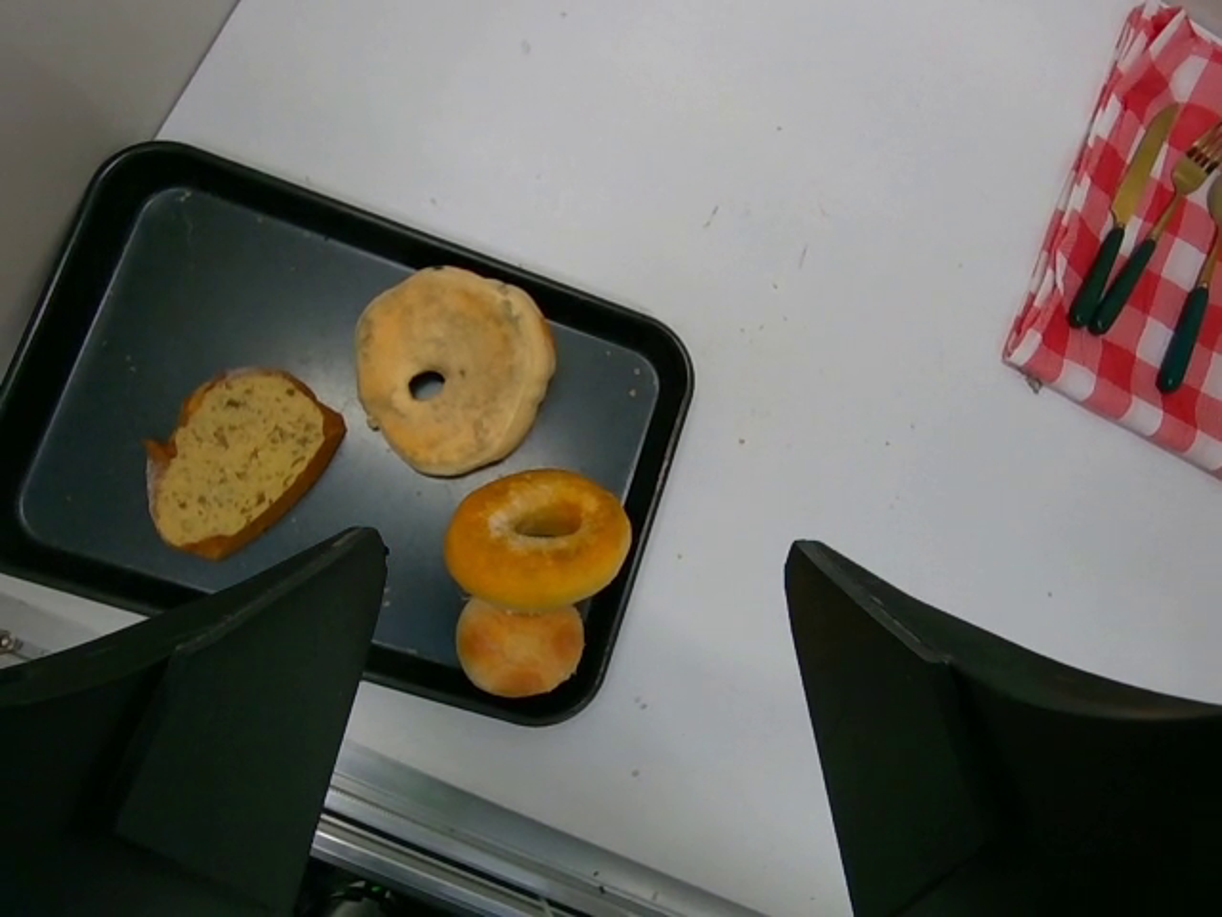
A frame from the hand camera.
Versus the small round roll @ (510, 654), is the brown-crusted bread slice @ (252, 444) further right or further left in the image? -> left
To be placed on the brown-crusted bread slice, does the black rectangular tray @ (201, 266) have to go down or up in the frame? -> down
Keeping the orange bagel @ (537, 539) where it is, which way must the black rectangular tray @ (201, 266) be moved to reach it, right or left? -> right
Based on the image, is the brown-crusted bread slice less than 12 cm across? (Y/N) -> Y
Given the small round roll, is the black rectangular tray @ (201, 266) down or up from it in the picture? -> up
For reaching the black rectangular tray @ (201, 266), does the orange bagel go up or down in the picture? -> up
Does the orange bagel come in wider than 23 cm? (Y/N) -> N
